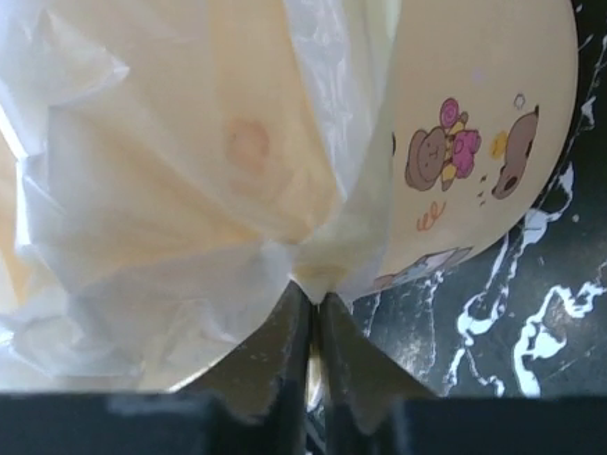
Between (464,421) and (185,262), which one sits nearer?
(464,421)

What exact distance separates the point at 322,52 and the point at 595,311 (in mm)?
202

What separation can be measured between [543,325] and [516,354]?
26 millimetres

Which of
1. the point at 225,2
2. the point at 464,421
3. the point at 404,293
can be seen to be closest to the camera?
the point at 464,421

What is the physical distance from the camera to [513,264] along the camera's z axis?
28.8 centimetres

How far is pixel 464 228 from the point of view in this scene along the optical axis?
22.7 cm

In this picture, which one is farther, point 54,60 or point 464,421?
point 54,60

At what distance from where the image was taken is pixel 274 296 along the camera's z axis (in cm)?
13.3

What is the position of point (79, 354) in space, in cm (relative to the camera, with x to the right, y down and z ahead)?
(-4.6, 2.6, 11.3)

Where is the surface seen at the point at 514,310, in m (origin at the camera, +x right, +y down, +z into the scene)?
(0.114, 0.045, 0.291)

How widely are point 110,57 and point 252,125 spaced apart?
35 mm

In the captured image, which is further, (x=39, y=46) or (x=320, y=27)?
(x=320, y=27)

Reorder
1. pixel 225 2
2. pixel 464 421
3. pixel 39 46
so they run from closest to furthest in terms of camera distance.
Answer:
pixel 464 421
pixel 39 46
pixel 225 2

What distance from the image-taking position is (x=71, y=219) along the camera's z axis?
0.103m

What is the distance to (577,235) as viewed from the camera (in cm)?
25.6

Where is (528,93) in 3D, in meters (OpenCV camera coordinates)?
(0.089, -0.053, 0.211)

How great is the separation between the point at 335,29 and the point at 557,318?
0.692 feet

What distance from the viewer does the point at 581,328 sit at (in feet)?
0.851

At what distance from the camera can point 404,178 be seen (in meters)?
0.184

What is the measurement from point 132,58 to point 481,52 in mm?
133

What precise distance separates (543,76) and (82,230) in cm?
18.8

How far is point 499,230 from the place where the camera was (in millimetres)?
252

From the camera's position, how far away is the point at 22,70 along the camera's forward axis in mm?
93
